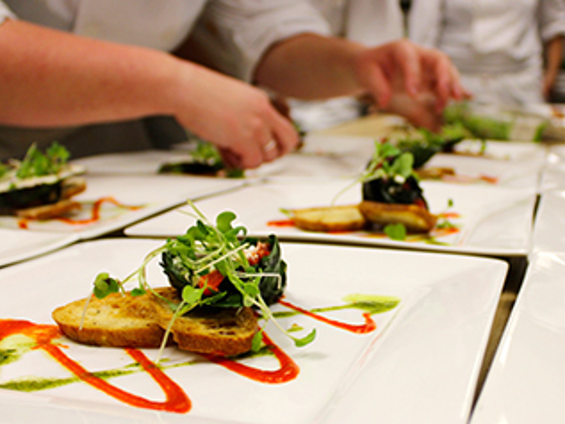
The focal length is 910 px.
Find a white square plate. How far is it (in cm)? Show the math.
Position in the image: (471, 207)
Endpoints: (129, 228), (532, 218)
Size in pixels = sqrt((532 - 129)**2 + (228 - 218)**2) = 403 px
Real size ~ 29.4 cm
Depth = focal length * real size / size in pixels = 910 * 29.4 / 403 = 66.4 cm
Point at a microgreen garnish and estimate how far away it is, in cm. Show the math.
Position in the image: (205, 262)
Endpoints: (100, 273), (282, 284)
Size in pixels = sqrt((282 - 100)**2 + (284 - 273)**2) = 182 px
Real size ~ 8.7 cm
Depth = focal length * real size / size in pixels = 910 * 8.7 / 182 = 43.5 cm
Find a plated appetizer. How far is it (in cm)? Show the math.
Position in the image: (191, 298)
Endpoints: (61, 330), (284, 269)
Size in pixels = sqrt((284 - 61)**2 + (330 - 269)**2) = 231 px
Real size ~ 10.8 cm
Depth = focal length * real size / size in pixels = 910 * 10.8 / 231 = 42.5 cm
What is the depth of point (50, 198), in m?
0.65
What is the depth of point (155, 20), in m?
0.90
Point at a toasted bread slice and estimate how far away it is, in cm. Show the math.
Position in the image: (111, 321)
Endpoints: (54, 318), (163, 330)
Size in pixels = sqrt((163 - 54)**2 + (330 - 318)**2) = 110 px
Real size ~ 5.0 cm
Depth = focal length * real size / size in pixels = 910 * 5.0 / 110 = 41.4 cm
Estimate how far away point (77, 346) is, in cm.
41.2
